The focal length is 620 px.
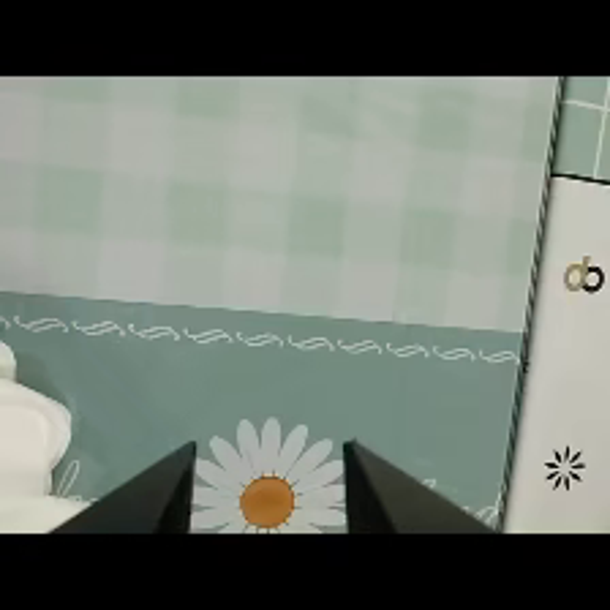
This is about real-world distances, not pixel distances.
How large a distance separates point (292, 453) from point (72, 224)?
217 mm

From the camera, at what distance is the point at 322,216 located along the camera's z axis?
0.431m

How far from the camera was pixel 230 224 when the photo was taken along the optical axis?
0.421 meters

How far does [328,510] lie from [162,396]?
0.488 ft

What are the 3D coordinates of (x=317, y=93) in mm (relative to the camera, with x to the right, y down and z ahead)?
(35, -165, 419)

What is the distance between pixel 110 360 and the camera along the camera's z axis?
41.8 cm

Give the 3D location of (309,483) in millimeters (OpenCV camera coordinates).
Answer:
(32, 104, 453)

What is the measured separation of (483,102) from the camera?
0.442m

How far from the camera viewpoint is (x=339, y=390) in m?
0.449

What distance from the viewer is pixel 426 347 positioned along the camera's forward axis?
457 millimetres

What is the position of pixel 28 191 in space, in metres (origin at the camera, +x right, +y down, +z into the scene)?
(-0.149, -0.093, 0.395)

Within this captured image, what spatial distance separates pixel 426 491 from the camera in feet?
0.505

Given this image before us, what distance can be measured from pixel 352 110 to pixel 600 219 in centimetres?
20.5

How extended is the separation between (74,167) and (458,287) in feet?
0.913

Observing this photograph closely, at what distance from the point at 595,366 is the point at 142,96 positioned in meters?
0.383

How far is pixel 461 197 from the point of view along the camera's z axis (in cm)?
44.8

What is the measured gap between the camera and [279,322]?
1.430ft

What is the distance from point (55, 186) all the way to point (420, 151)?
24.8 cm
